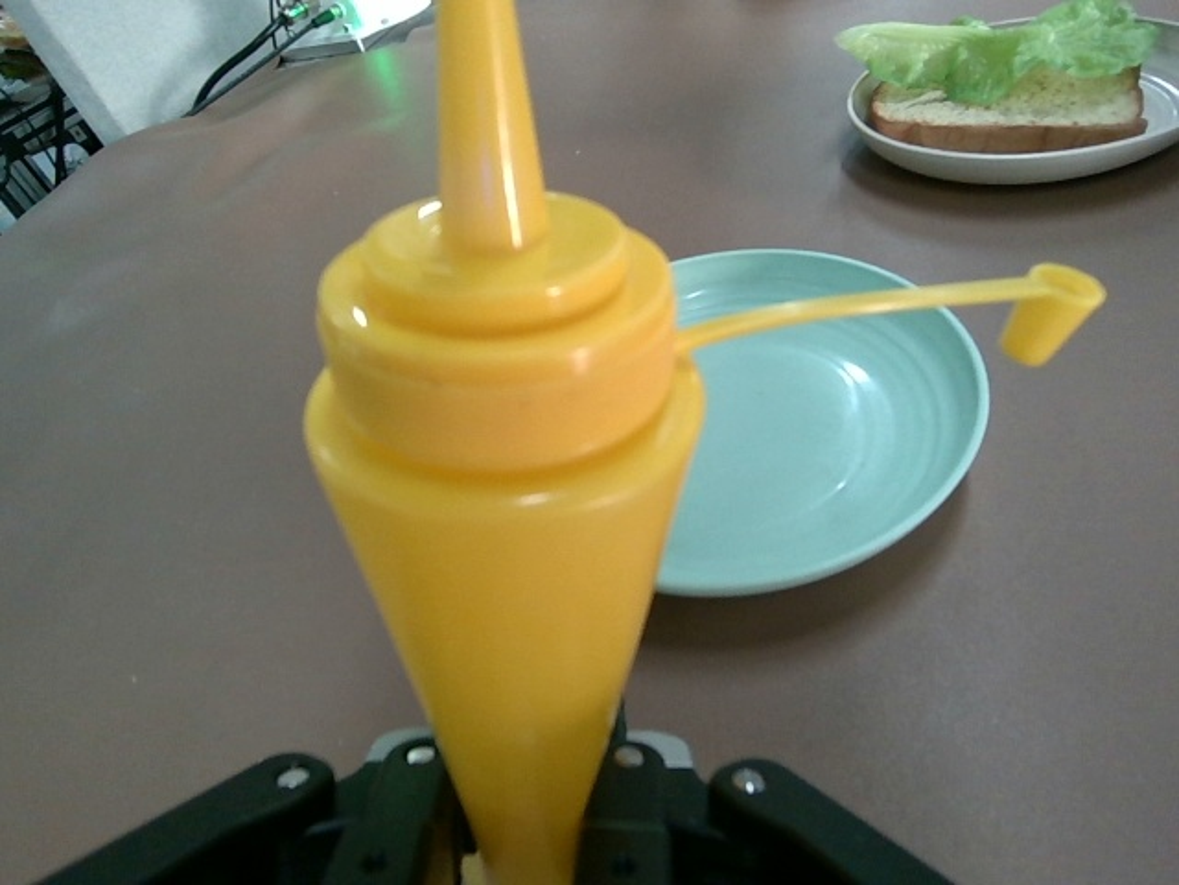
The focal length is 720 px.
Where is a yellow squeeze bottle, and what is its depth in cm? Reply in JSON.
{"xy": [505, 404], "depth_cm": 6.2}
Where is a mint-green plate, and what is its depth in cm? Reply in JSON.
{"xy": [844, 424], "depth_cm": 28.8}
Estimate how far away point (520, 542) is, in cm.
6.8
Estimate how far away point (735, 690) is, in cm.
22.8
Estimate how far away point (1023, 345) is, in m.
0.291
